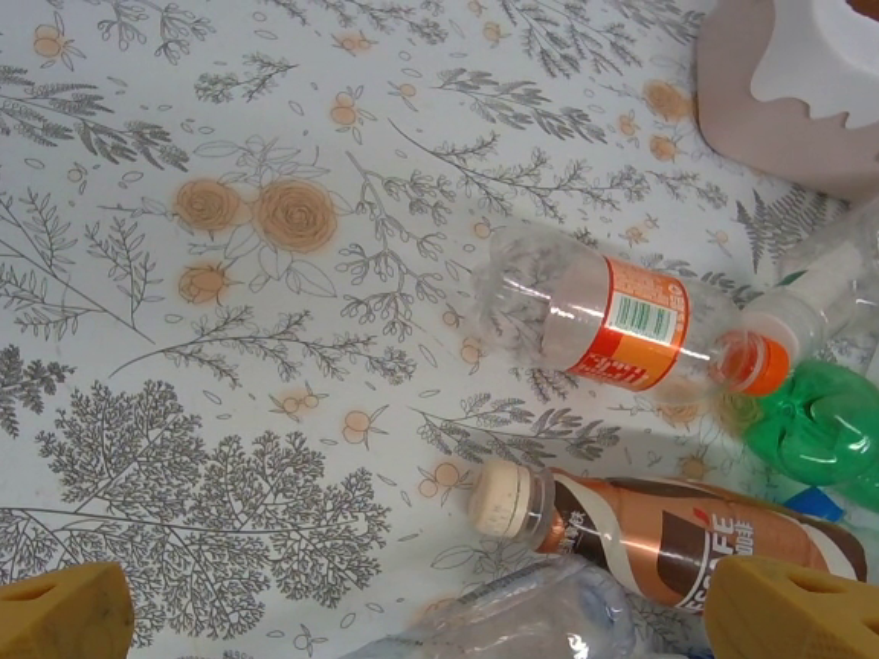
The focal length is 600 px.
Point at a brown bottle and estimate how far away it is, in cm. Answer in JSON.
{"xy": [656, 542], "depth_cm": 24.5}
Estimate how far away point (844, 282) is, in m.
0.32
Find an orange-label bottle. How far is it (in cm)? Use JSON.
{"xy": [595, 313], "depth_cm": 25.8}
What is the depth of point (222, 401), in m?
0.26
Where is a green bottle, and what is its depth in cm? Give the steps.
Position in the image: (824, 427)
Edge pixels: (812, 487), (856, 374)
Size in pixels = √((856 - 812)² + (487 - 374)²) = 121 px
True size ≈ 6.1 cm
Distance from the camera = focal length × true size / size in pixels = 600 × 6.1 / 121 = 30.2 cm
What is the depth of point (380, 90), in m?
0.33
